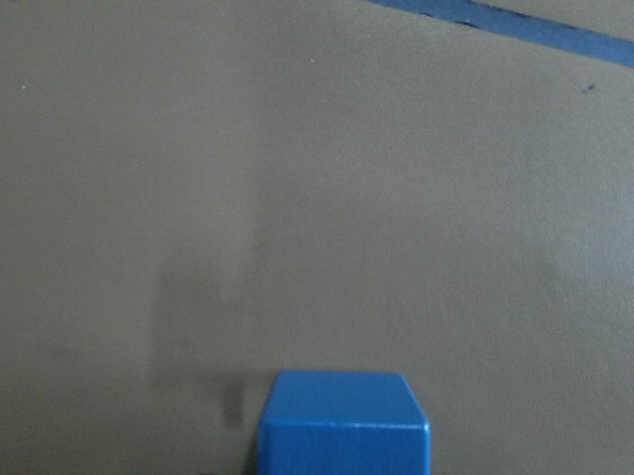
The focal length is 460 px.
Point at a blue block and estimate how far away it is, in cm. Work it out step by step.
Location: (329, 423)
Edges: (260, 423), (428, 423)
Span in pixels = 428 - 260 = 168 px
Real span ≈ 5.0 cm
Distance from the camera = focal length × real span / span in pixels = 460 × 5.0 / 168 = 13.7 cm
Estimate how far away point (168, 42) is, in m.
0.18
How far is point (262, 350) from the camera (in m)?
0.18
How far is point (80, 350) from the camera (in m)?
0.18
